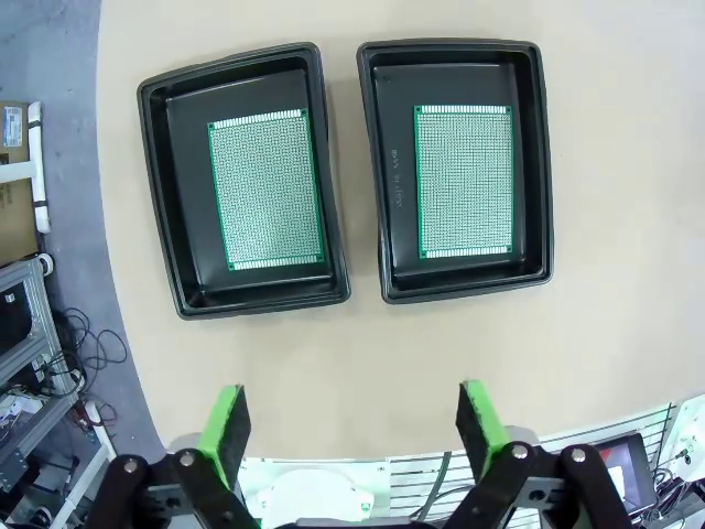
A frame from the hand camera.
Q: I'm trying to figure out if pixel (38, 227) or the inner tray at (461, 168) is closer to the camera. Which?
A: inner tray at (461, 168)
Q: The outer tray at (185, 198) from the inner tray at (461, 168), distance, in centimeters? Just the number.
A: 22.0
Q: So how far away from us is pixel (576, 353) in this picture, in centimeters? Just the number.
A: 34.7
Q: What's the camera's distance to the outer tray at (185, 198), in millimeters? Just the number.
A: 298
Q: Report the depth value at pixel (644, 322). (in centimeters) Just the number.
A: 34.0
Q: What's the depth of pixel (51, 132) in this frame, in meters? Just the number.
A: 1.067
